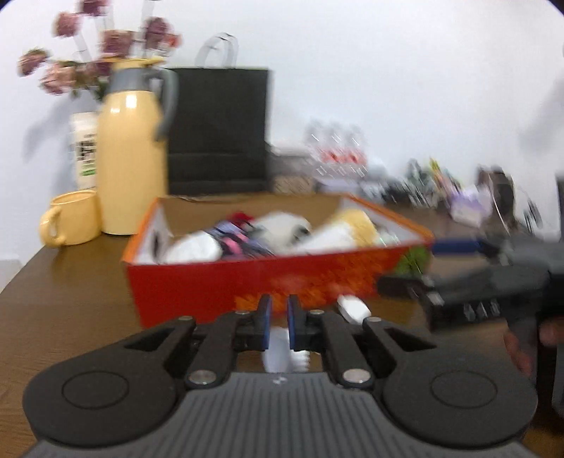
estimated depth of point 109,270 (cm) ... 29.7
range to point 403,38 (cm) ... 65.0
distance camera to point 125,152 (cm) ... 35.9
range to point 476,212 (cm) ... 61.4
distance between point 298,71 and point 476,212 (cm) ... 65.4
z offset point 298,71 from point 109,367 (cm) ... 57.1
